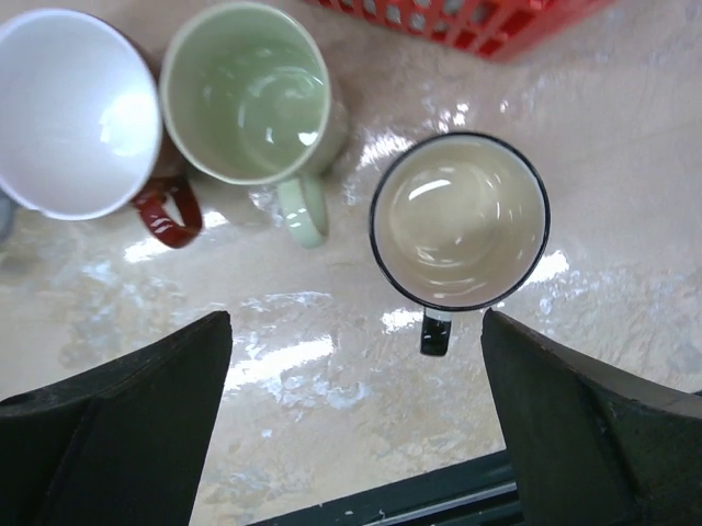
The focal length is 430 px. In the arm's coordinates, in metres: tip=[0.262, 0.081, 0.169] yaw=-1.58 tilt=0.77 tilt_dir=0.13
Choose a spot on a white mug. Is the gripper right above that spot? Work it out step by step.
White mug: at (462, 216)
Spot straight below the gripper: (388, 268)
Gap right in the picture ~ 0.050 m
Gap up in the picture ~ 0.037 m
Picture right, in the arm's axes = (cos(yaw), sin(yaw)) = (cos(-1.58), sin(-1.58)) = (-0.009, -1.000)
Picture up, in the arm's axes = (-sin(yaw), cos(yaw)) = (1.000, -0.009)
Move = gap right * picture right + gap up * picture up = 0.050 * (-0.009, -1.000) + 0.037 * (1.000, -0.009) = (0.037, -0.050) m
Goal = tip + move = (0.262, 0.081) + (0.037, -0.050) = (0.299, 0.031) m
Distance to move = sqrt(0.037**2 + (-0.050)**2) = 0.062 m
Lined up (within 0.02 m)? 0.062 >= 0.02, so no
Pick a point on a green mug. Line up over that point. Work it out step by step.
Green mug: at (255, 114)
Spot straight below the gripper: (388, 268)
Gap right in the picture ~ -0.093 m
Gap up in the picture ~ 0.108 m
Picture right, in the arm's axes = (cos(yaw), sin(yaw)) = (cos(-1.58), sin(-1.58)) = (-0.009, -1.000)
Picture up, in the arm's axes = (-sin(yaw), cos(yaw)) = (1.000, -0.009)
Move = gap right * picture right + gap up * picture up = -0.093 * (-0.009, -1.000) + 0.108 * (1.000, -0.009) = (0.109, 0.092) m
Goal = tip + move = (0.262, 0.081) + (0.109, 0.092) = (0.371, 0.173) m
Distance to move = sqrt(0.109**2 + 0.092**2) = 0.143 m
Lined up before the move (within 0.02 m)? 0.143 >= 0.02, so no
